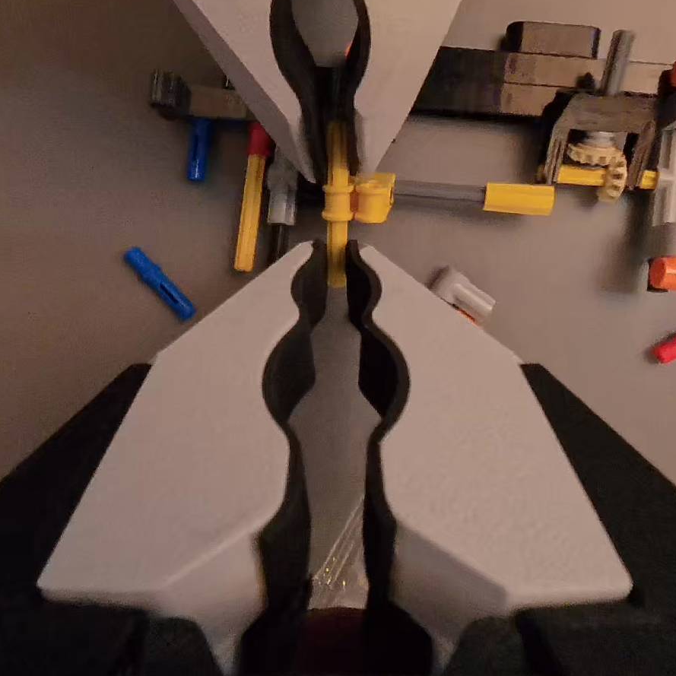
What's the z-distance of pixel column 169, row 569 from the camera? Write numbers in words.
sixty-seven millimetres

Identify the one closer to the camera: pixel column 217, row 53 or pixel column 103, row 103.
pixel column 217, row 53

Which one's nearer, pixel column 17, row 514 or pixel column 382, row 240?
pixel column 17, row 514

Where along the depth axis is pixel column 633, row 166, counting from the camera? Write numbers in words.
one hundred fifty millimetres

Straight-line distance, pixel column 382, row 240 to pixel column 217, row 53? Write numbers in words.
sixty-eight millimetres

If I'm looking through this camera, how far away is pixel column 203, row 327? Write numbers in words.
one hundred two millimetres

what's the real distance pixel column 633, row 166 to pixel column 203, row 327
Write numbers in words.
one hundred fourteen millimetres

